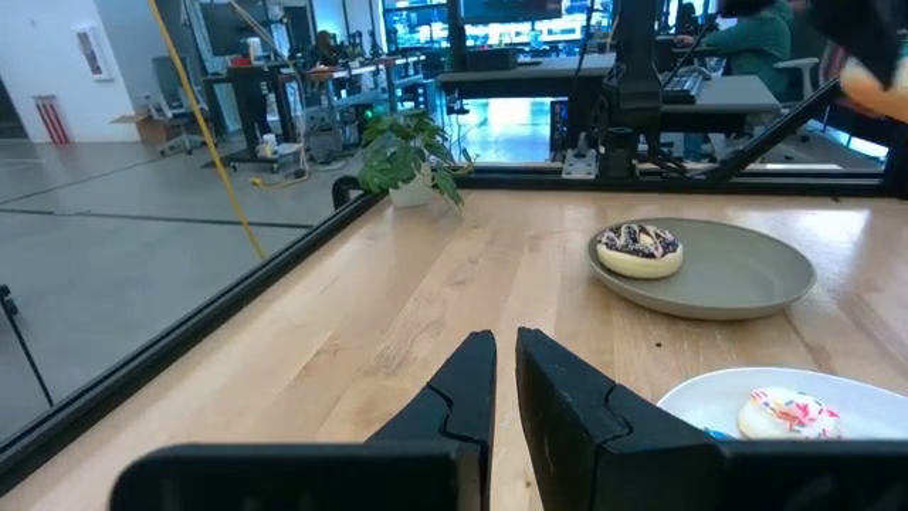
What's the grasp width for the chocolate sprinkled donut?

7.8 centimetres

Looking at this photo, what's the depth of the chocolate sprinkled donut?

43.6 centimetres

